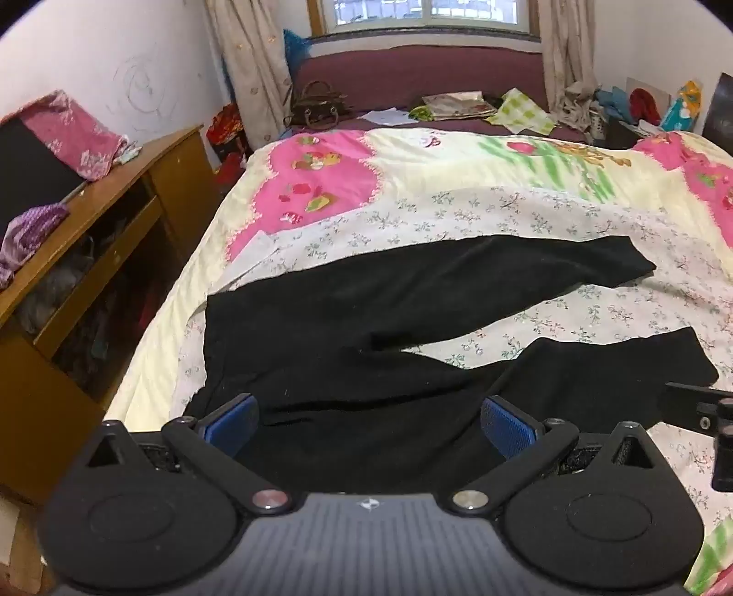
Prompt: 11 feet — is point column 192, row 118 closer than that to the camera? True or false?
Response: true

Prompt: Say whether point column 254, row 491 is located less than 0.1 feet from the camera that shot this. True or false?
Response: false

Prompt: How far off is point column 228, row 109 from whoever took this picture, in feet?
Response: Looks like 6.0 feet.

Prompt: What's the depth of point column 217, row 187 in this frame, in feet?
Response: Roughly 4.0 feet.

